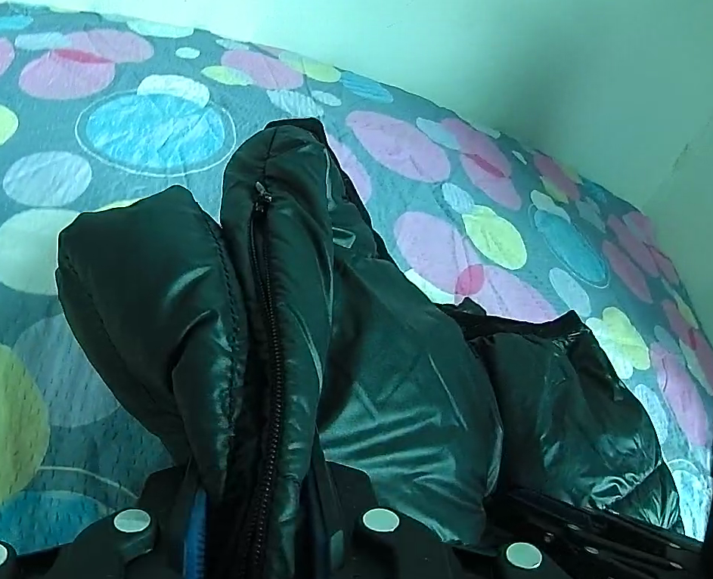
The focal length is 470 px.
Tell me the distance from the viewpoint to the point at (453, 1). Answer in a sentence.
The estimated depth of the point at (453, 1) from the camera is 0.688 m.

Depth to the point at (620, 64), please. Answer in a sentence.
In this image, the depth of the point at (620, 64) is roughly 0.795 m.

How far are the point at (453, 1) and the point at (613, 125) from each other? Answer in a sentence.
The distance separating the point at (453, 1) and the point at (613, 125) is roughly 0.483 m.

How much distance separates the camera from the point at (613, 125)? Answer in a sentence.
As far as I can tell, the point at (613, 125) is 0.905 m from the camera.

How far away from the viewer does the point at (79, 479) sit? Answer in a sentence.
In this image, the depth of the point at (79, 479) is roughly 0.185 m.

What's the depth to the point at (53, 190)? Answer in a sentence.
The camera is separated from the point at (53, 190) by 0.309 m.

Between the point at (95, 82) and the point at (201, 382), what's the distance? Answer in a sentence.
From the point at (95, 82) to the point at (201, 382) it is 0.500 m.

